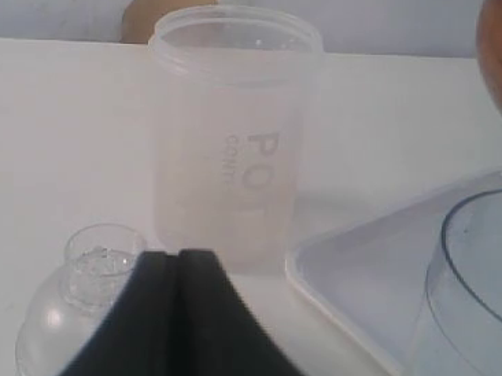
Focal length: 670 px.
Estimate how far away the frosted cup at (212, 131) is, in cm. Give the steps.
Actual size ≈ 8.6 cm
Edge pixels: (152, 120), (301, 148)
Apparent size = √((301 − 152)² + (148 − 120)²) = 152 px
Distance from the camera = focal length × actual size / apparent size = 670 × 8.6 / 152 = 37.9 cm
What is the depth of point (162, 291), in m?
0.10
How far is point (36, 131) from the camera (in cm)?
53.3
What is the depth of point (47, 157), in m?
0.50
